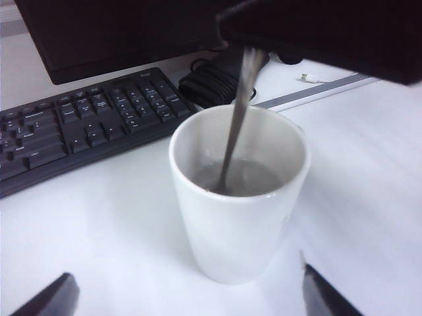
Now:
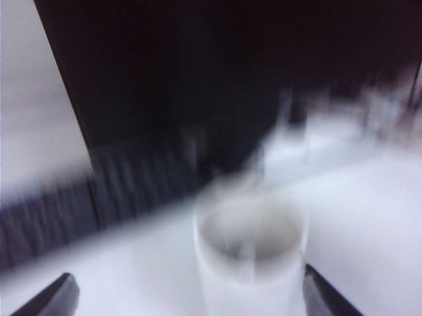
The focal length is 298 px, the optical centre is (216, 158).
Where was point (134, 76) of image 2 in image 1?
out of view
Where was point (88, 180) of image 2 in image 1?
[52, 101]
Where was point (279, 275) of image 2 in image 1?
[275, 197]
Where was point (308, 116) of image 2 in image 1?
hidden
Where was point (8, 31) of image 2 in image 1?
out of view
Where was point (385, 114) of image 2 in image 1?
hidden
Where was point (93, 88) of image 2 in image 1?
out of view
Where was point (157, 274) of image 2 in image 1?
[134, 203]
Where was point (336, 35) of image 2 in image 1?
out of view
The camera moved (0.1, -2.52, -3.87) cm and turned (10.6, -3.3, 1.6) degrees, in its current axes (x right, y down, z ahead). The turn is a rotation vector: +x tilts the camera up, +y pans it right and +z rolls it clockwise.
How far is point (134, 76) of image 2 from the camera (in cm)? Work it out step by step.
Same point in image 1: out of view, so can't triangulate
Depth by eye ≈ 32.5 cm
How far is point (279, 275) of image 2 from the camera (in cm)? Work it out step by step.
Same point in image 1: (275, 197)
Lens distortion: small
Corrected for the turn = (275, 197) rotated by (-10.6, 3.3, -1.6) degrees = (298, 254)
Shift in y = 254 - 275 = -21 px
Pixels from centre = 254 - 158 = 96 px
Depth = (focal length × move down - pixels from centre × move ahead) / shift = (298 × (-2.52) - 96 × (-3.87)) / (-21) = (-750.96 - (-371.52)) / (-21) = -379.44 / (-21) = 18.1 cm
